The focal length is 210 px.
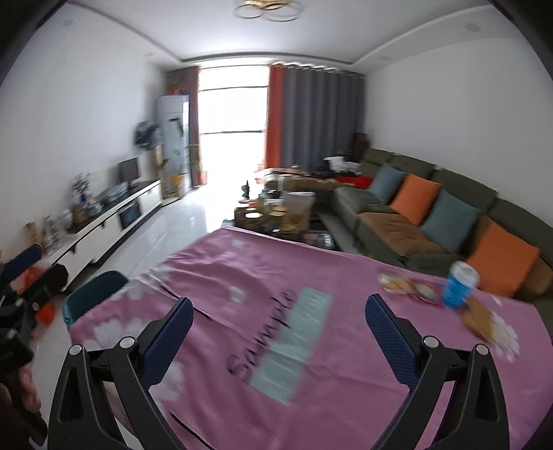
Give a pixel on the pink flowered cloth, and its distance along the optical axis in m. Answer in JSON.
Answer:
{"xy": [276, 276], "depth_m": 0.385}

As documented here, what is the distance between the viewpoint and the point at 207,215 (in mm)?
2637

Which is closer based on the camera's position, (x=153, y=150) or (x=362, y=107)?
(x=153, y=150)

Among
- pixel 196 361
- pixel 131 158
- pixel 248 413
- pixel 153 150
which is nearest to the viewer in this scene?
pixel 248 413

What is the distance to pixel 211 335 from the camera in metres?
0.26

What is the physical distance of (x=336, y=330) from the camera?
278mm

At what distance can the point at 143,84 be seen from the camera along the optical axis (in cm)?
212.2

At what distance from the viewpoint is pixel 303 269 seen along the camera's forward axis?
0.41 metres

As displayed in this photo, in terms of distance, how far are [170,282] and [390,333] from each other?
0.36 metres

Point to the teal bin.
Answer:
(91, 294)

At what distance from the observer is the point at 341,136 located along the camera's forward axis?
3.51 m

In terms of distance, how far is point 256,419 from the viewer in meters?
0.16

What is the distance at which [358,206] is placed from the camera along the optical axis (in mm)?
1822

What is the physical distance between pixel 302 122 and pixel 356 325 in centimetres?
382.1

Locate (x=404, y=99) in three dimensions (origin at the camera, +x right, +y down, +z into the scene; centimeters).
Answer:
(171.9, -191.1, 206.0)

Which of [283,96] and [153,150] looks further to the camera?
[283,96]

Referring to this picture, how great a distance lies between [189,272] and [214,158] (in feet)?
13.10

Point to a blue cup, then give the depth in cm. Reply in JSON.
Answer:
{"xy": [458, 284], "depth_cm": 27.6}

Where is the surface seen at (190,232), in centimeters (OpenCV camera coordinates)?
(-95.5, -7.3, 217.5)

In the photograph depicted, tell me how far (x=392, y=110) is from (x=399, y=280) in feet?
10.51
